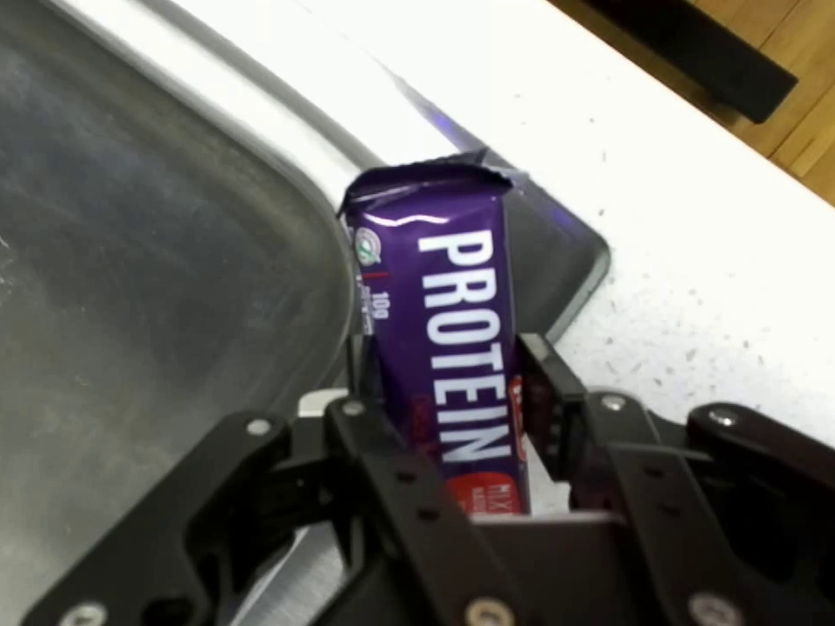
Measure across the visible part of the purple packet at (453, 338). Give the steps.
True size ≈ 3.2 cm
Edges: (376, 342), (513, 335)
Size in the image = √((513 − 376)² + (342 − 335)²) = 137 px
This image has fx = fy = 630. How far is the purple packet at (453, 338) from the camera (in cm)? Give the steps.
Depth = focal length × true size / size in the image = 630 × 3.2 / 137 = 14.7 cm
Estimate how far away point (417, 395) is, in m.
0.153
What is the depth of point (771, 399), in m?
0.192
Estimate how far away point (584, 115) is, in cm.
18.3
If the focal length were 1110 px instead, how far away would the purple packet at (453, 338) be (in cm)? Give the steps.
Depth = focal length × true size / size in the image = 1110 × 3.2 / 137 = 25.9 cm
